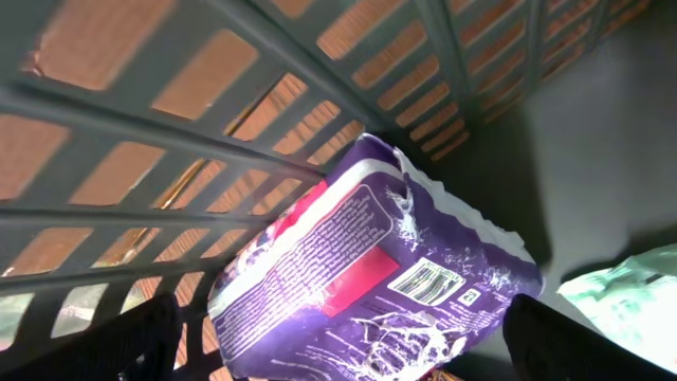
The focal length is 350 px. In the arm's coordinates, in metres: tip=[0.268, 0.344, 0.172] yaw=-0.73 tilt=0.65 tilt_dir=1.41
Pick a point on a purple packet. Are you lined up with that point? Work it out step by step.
Purple packet: pixel (360, 275)
Going straight down, the gripper lands at: (380, 285)
Error right in the image ~ -0.008 m
Error up in the image ~ 0.003 m
Image right, in the arm's axes = (cos(yaw), sin(yaw)) = (cos(-0.73), sin(-0.73)) = (0.745, -0.667)
Image up, in the arm's axes = (-sin(yaw), cos(yaw)) = (0.667, 0.745)
Move = error right * image right + error up * image up = -0.008 * (0.745, -0.667) + 0.003 * (0.667, 0.745) = (-0.004, 0.008) m
Goal = tip + move = (0.268, 0.344) + (-0.004, 0.008) = (0.264, 0.352) m
Length of the move = sqrt((-0.004)**2 + 0.008**2) = 0.009 m
Lined up (within 0.02 m)? 0.009 < 0.02, so yes
